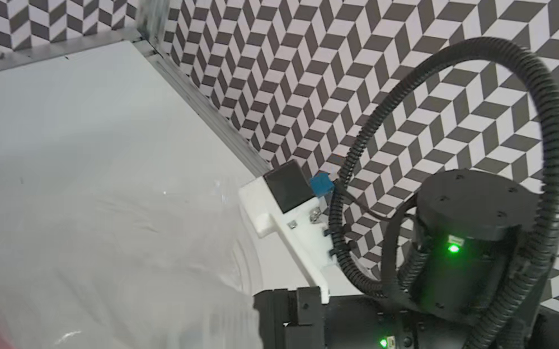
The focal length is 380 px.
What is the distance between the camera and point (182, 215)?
0.495 metres

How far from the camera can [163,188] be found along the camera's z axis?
50.2 centimetres

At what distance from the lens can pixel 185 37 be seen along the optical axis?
66.5 cm

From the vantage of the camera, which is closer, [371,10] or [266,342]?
[266,342]

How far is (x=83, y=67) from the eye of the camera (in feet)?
1.799

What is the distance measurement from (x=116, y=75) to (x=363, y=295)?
0.494m

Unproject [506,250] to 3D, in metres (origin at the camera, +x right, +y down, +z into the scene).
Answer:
(0.105, 0.034, 0.172)

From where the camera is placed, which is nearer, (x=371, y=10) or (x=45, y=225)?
(x=45, y=225)

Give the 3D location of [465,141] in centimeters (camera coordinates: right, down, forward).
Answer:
(23.8, -3.6, 49.1)

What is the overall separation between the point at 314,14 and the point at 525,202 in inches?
15.89

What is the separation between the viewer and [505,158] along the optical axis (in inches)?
18.70

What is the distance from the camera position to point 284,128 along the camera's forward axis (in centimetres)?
62.5

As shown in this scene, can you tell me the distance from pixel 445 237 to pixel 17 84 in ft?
1.737

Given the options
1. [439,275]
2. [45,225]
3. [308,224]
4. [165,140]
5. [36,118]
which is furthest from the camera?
[165,140]

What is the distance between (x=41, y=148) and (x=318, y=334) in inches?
16.35

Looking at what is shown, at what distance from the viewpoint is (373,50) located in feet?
1.643

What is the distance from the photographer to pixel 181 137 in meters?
0.566

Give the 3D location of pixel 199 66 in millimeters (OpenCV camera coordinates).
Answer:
(-137, -170, 670)

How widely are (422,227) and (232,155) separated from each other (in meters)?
0.437

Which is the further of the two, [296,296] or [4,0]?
[4,0]

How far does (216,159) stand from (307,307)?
40.4 cm

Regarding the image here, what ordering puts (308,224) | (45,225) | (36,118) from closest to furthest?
(308,224), (45,225), (36,118)

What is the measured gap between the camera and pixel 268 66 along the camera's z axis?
0.597m
